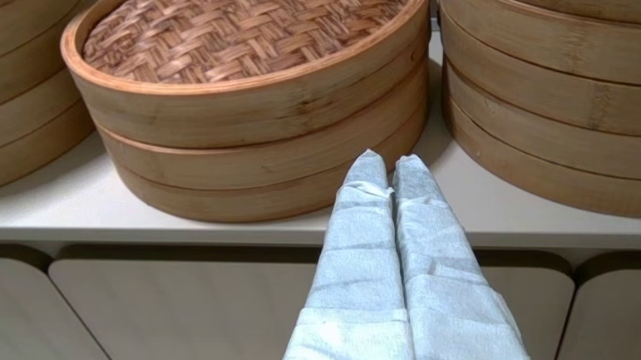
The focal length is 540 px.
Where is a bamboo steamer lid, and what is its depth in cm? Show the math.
Pixel: (250, 41)
Edge pixels: (75, 78), (428, 8)
Size in pixels = √((428 - 75)² + (78 - 8)²) = 360 px
Real size ≈ 23.8 cm
Depth = focal length · real size / size in pixels = 540 · 23.8 / 360 = 35.7 cm
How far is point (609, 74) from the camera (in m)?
0.290
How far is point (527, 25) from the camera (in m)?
0.299
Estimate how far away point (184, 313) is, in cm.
46.9
